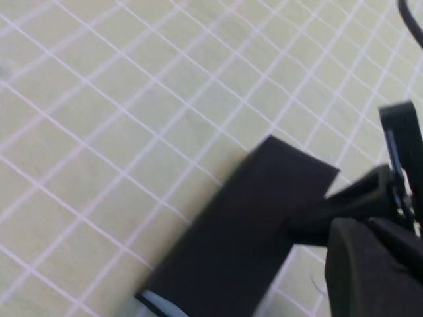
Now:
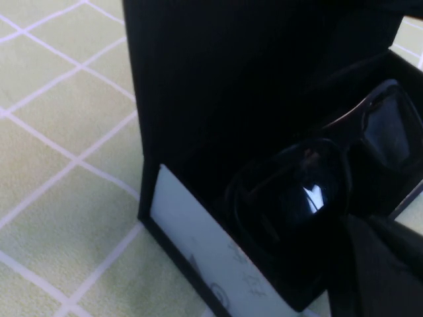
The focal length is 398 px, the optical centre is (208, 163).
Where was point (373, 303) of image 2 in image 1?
on the gripper
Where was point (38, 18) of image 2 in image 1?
[24, 84]
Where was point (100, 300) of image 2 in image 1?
[70, 296]
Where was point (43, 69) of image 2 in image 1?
[31, 136]
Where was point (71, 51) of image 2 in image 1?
[49, 117]
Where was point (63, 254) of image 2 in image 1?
[50, 271]
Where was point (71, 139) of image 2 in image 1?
[52, 193]
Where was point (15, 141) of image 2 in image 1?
[18, 197]
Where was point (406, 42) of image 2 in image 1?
[296, 93]
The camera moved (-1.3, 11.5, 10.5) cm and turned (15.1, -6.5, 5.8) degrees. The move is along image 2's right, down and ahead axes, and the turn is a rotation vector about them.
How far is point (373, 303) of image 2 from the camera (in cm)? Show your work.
In image 1: it moves with the camera, so can't triangulate
Depth by eye ≈ 6.6 cm
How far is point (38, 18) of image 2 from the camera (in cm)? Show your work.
In image 1: (24, 84)
Lens distortion: small
With the camera's turn undone = (24, 84) rotated by (-15.1, 6.5, -5.8) degrees = (77, 207)
Parallax in y = 207 − 18 = 189 px
Pixels from centre = 207 − 163 = 44 px
Depth = (focal length × move down − pixels from centre × move ahead) ÷ parallax = (398 × 11.5 − 44 × 10.5) ÷ 189 = (4577 − 462) ÷ 189 = 4115 ÷ 189 = 21.8 cm
